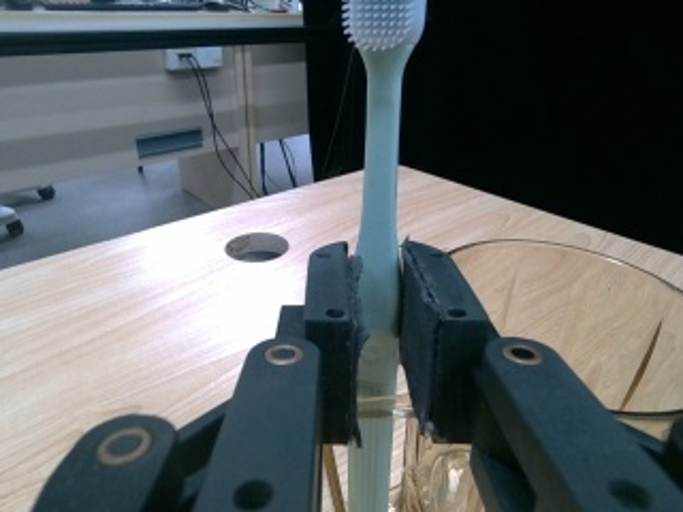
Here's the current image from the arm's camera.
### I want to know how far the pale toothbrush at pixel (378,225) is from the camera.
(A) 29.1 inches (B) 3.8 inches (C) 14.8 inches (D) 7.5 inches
B

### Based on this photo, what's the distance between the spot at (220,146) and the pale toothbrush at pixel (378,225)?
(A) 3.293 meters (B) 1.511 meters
B

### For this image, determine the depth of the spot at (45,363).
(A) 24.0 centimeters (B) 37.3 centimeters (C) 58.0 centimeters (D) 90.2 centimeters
A

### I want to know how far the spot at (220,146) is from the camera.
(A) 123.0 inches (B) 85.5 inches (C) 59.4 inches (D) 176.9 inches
C

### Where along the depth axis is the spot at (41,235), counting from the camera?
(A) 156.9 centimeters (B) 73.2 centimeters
A

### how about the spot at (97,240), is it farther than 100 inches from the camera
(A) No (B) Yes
A

